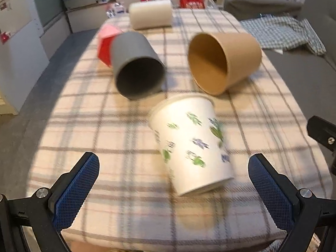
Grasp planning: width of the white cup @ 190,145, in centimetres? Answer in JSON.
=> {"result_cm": 5.9}
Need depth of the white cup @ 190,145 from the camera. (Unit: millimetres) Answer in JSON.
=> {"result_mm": 143}
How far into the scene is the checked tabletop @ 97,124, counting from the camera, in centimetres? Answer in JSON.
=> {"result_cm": 23.0}
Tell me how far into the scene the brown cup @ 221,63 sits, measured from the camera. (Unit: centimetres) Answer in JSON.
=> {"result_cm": 30.3}
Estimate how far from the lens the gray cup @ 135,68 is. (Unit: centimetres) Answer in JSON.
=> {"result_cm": 29.6}
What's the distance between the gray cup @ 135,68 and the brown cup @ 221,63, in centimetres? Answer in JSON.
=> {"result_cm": 14.6}
